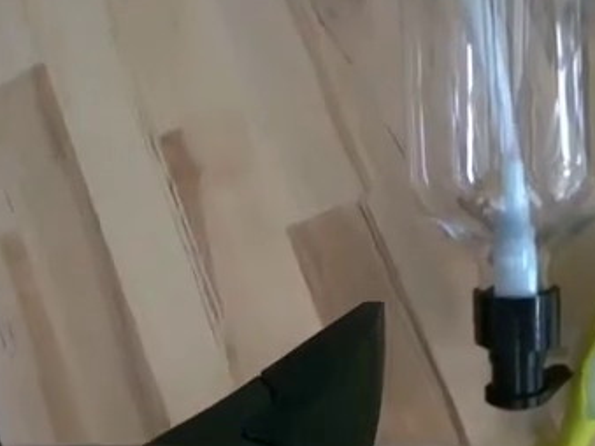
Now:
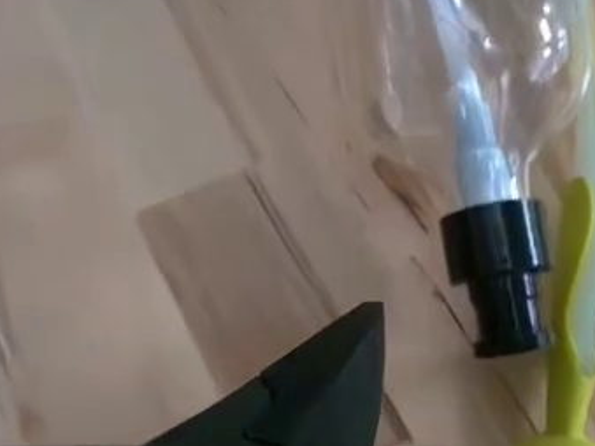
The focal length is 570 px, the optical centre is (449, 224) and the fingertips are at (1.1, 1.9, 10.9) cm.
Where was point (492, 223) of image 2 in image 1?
[507, 312]
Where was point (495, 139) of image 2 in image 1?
[527, 235]
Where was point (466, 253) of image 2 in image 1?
[485, 328]
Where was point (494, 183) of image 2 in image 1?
[512, 280]
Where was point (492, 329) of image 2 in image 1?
[498, 386]
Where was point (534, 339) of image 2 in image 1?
[527, 402]
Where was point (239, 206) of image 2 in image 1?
[352, 227]
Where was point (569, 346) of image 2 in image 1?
[580, 397]
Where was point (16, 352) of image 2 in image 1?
[223, 313]
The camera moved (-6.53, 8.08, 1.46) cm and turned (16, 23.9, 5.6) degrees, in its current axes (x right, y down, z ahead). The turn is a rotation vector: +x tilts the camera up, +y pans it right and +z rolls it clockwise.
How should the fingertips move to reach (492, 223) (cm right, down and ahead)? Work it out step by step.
Match in image 1: (507, 312)
Lens distortion: small
Without the rotation = (507, 312) rotated by (-16, -23.9, -5.6) degrees = (274, 503)
Parallax in y = 503 − 223 = 280 px
Pixels from centre = 503 − 224 = 279 px
Depth = (focal length × move down − pixels from centre × move ahead) / parallax = (570 × 8.08 − 279 × 1.46) / 280 = (4605.6 − 407.34) / 280 = 4198.26 / 280 = 15.0 cm
Right of the camera = (x − centre x) × depth / focal length = (492 − 449) × 15.0 / 570 = 1.1 cm
Down from the camera = (y − centre y) × depth / focal length = (223 − 224) × 15.0 / 570 = 0.0 cm
Offset = (right, down, depth) − fingertips = (1.1, 0.0, 15.0) − (1.1, 1.9, 10.9) = (0.0, -1.9, 4.1) cm
Between the fingers? no
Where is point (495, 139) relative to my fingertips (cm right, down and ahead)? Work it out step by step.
Match in image 1: (527, 235)
Lens distortion: small
Without the rotation = (527, 235) rotated by (-16, -23.9, -5.6) degrees = (290, 409)
Parallax in y = 409 − 139 = 270 px
Pixels from centre = 409 − 224 = 185 px
Depth = (focal length × move down − pixels from centre × move ahead) / parallax = (570 × 8.08 − 185 × 1.46) / 270 = (4605.6 − 270.1) / 270 = 4335.5 / 270 = 16.1 cm
Right of the camera = (x − centre x) × depth / focal length = (495 − 449) × 16.1 / 570 = 1.3 cm
Down from the camera = (y − centre y) × depth / focal length = (139 − 224) × 16.1 / 570 = -2.4 cm
Offset = (right, down, depth) − fingertips = (1.3, -2.4, 16.1) − (1.1, 1.9, 10.9) = (0.2, -4.3, 5.2) cm
Between the fingers? no
